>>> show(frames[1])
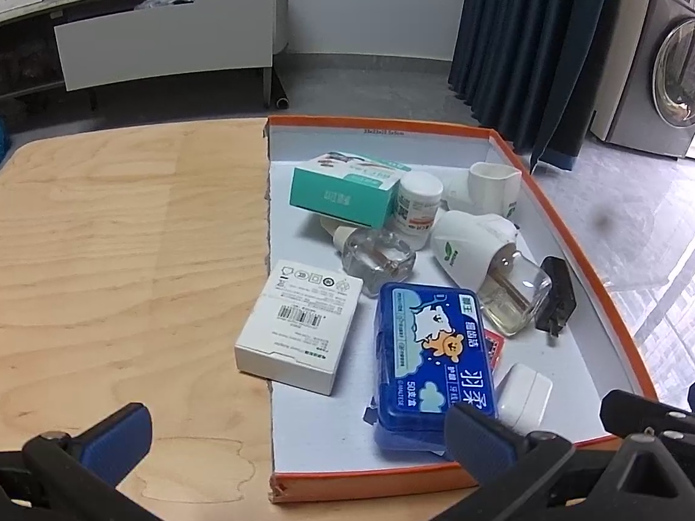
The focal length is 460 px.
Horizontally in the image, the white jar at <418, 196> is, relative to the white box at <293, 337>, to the right.
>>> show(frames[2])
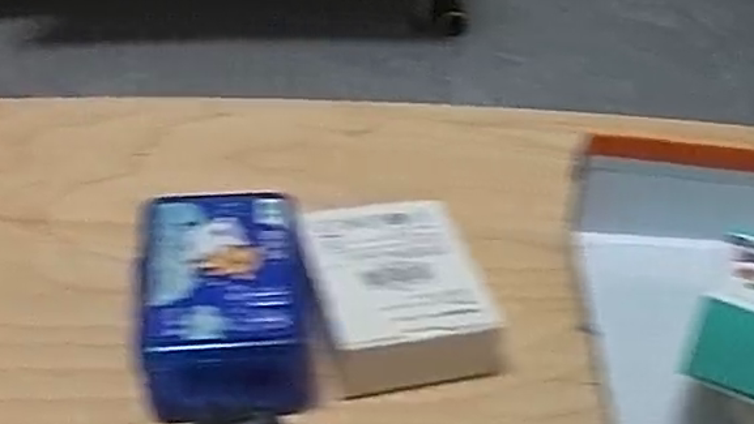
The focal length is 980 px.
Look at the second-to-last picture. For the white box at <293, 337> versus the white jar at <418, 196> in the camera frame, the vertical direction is down.
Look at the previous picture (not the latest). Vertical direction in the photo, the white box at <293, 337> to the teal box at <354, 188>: up.
